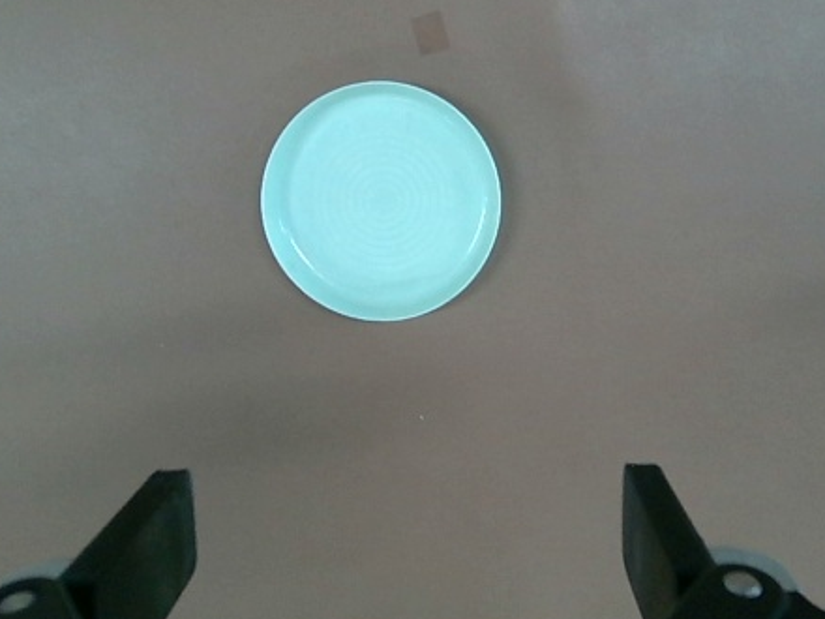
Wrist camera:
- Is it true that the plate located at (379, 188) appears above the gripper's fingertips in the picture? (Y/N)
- Y.
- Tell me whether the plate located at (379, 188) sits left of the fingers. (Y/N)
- Y.
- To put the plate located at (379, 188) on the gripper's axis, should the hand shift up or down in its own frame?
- Up.
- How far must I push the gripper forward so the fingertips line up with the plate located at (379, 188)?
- Roughly 0.414 meters.
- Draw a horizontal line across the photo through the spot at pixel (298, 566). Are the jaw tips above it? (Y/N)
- Y.
